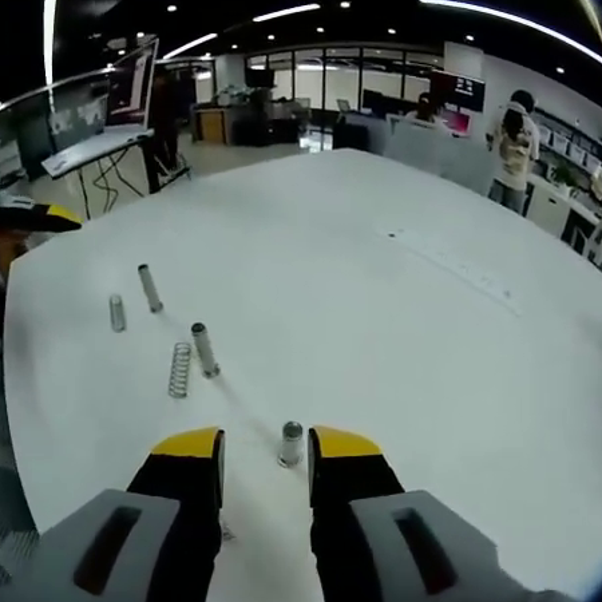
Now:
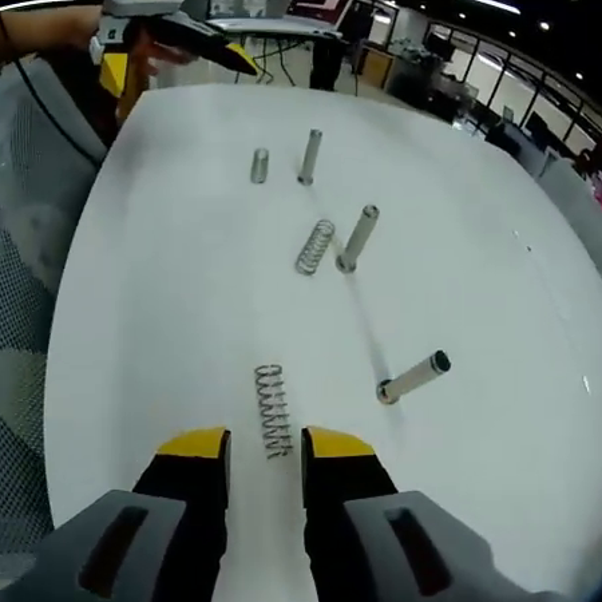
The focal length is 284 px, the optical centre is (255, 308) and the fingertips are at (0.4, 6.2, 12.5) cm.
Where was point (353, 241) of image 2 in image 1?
[201, 355]
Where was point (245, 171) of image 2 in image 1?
[107, 324]
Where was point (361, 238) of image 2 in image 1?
[206, 350]
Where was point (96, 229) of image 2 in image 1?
[25, 425]
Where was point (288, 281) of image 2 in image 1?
[168, 409]
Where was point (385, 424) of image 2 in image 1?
[297, 481]
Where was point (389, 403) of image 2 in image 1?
[293, 463]
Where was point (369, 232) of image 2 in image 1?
[208, 343]
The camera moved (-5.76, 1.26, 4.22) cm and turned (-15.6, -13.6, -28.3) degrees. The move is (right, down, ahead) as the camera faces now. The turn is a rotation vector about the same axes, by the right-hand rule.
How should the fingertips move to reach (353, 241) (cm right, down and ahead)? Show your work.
In image 1: (201, 355)
Lens distortion: too large to triangulate
Depth by eye ≈ 18.6 cm
Right of the camera ≈ 6.8 cm
Down from the camera ≈ -4.7 cm
From the fingertips = (right, down, depth) - fingertips = (6.8, -4.7, 18.6) - (0.4, 6.2, 12.5) = (6.4, -10.9, 6.1) cm
Between the fingers? no
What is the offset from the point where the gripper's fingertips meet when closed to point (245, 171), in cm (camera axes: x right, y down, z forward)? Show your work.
In image 1: (107, 324)
Lens distortion: too large to triangulate
Depth by eye ≈ 26.7 cm
Right of the camera ≈ -1.0 cm
Down from the camera ≈ -14.0 cm
From the fingertips = (right, down, depth) - fingertips = (-1.0, -14.0, 26.7) - (0.4, 6.2, 12.5) = (-1.4, -20.2, 14.2) cm
Between the fingers? no
